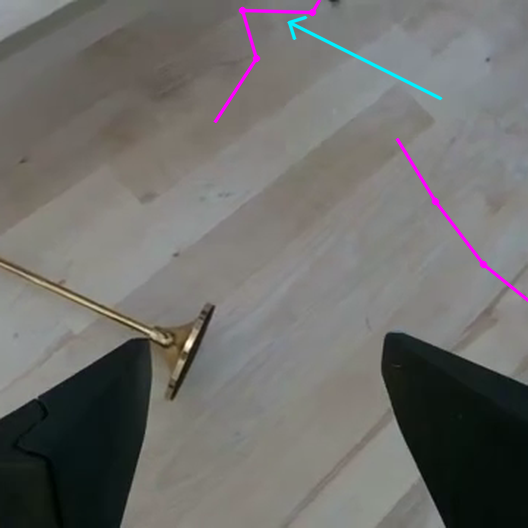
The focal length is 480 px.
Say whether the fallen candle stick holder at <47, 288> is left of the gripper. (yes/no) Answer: yes
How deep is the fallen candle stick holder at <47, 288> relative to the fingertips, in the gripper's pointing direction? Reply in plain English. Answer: Approx. 21.6 centimetres.
